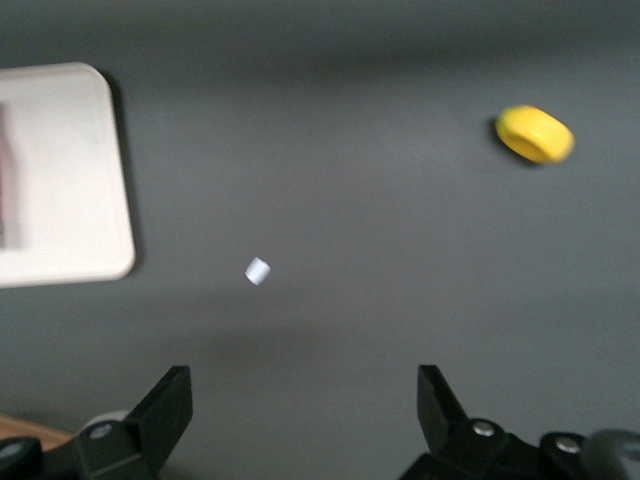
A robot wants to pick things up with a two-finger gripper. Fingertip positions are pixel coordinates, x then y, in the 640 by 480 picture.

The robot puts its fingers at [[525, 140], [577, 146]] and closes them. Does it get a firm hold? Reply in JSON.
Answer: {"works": false, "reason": "finger_hits_object"}

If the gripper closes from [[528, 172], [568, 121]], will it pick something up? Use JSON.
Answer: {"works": true}

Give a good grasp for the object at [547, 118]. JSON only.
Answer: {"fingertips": [[501, 149], [561, 117]]}

